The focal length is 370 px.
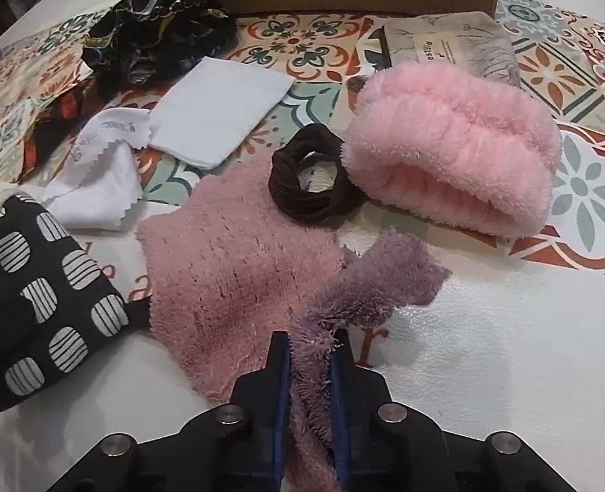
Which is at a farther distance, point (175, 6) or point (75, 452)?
point (175, 6)

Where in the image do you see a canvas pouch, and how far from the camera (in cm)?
(447, 51), 19.4 cm

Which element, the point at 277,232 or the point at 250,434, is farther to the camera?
the point at 277,232

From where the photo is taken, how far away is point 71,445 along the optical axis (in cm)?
12.9

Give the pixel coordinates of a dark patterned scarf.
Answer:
(156, 33)

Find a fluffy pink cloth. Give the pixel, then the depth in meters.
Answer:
[235,263], 0.137 meters

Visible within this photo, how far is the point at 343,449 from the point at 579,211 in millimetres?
158

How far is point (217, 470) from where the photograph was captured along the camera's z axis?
63 millimetres

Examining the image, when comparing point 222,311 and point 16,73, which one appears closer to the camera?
point 222,311

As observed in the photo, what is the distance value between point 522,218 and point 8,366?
0.698ft

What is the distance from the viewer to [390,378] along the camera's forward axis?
0.419ft

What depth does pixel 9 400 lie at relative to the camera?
115 millimetres

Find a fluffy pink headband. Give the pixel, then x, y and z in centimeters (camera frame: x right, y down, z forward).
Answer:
[453,148], at (5.4, -3.5, 12.2)

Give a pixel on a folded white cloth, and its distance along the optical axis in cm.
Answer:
(217, 111), 20.5 cm

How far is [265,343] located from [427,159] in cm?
8.7

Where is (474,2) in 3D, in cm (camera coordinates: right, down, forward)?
(12.4, -17.7, 20.8)

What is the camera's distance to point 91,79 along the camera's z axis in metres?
0.233

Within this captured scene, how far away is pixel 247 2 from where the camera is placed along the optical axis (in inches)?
10.09

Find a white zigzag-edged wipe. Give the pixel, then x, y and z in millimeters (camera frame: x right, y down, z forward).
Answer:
(95,178), at (-117, -38, 185)

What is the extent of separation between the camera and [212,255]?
14.0 centimetres

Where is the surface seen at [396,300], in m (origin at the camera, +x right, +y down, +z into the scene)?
(0.027, 0.015, 0.103)

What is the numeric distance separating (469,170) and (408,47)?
0.126m

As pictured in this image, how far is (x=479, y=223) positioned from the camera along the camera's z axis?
137mm
